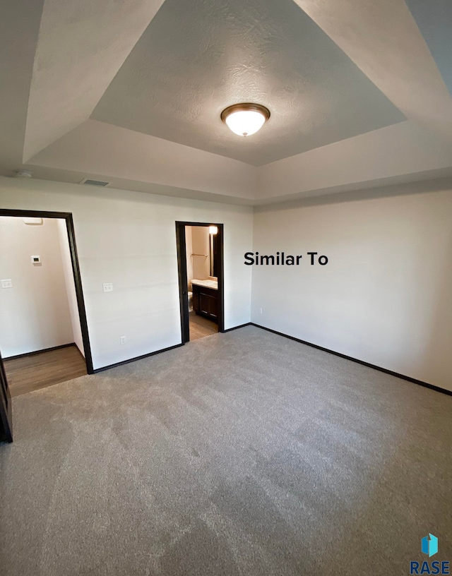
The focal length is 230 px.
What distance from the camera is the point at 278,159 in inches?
117

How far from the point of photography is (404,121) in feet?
6.68

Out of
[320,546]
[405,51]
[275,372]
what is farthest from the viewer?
[275,372]

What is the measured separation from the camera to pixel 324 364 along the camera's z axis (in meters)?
3.38

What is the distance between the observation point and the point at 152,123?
2.09 metres

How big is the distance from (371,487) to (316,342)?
7.59ft

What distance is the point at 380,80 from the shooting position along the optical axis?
1.42m

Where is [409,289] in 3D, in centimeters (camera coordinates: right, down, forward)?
(224, 2, 284)

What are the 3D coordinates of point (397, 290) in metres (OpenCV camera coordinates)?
(2.16, 0.03, 2.93)

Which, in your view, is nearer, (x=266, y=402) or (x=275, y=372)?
(x=266, y=402)

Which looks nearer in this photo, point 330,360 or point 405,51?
point 405,51

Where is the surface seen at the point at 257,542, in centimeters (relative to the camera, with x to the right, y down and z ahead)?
(19, 152, 139)

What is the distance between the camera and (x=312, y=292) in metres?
3.84

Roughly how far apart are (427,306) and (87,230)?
4.19m

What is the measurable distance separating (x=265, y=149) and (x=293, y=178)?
62 centimetres

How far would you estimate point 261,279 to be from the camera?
15.3 feet

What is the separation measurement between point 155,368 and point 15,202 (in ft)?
8.29

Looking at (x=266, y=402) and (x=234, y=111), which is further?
(x=266, y=402)

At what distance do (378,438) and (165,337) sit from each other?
2985 millimetres

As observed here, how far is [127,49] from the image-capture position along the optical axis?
1.23m

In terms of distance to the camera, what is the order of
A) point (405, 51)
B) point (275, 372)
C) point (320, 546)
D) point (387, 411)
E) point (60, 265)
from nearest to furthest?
1. point (405, 51)
2. point (320, 546)
3. point (387, 411)
4. point (275, 372)
5. point (60, 265)

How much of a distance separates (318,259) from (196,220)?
205cm

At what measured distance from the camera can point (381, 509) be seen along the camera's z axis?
156 centimetres
